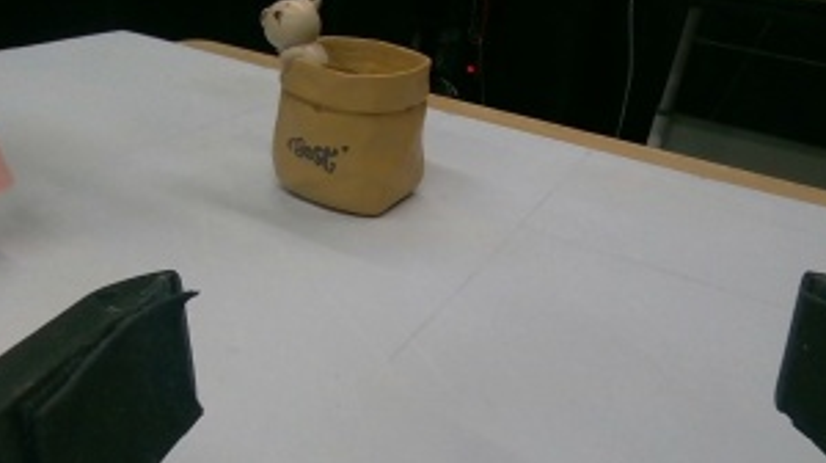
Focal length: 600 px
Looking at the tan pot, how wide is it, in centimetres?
approximately 7 centimetres
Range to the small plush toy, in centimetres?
approximately 29 centimetres
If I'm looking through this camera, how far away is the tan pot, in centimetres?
approximately 29 centimetres
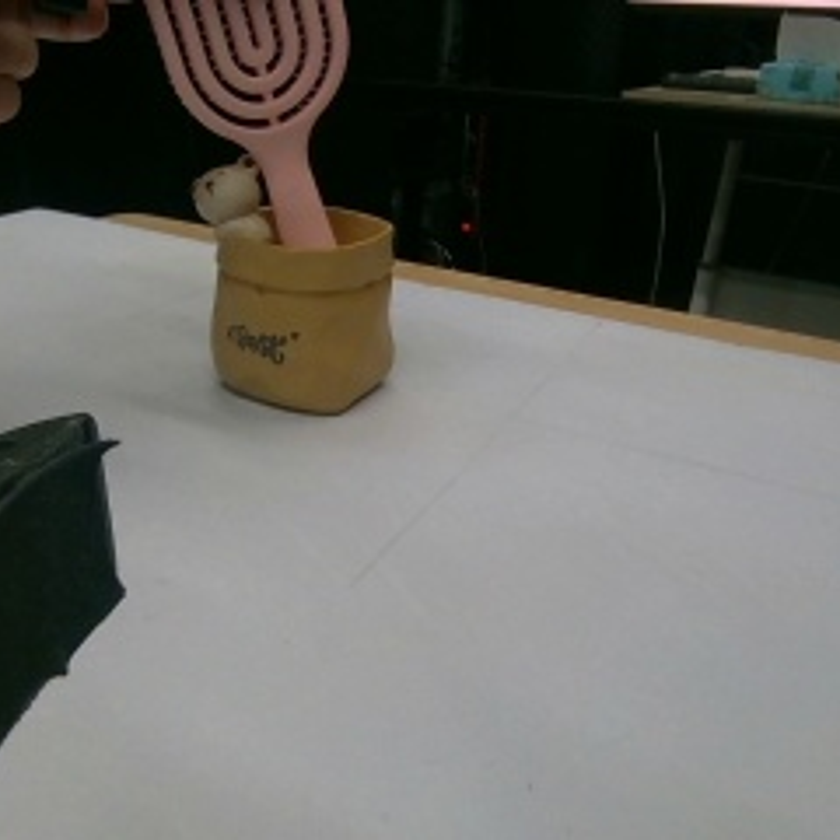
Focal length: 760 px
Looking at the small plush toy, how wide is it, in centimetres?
approximately 3 centimetres
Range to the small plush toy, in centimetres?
approximately 31 centimetres
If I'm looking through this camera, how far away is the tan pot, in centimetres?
approximately 32 centimetres
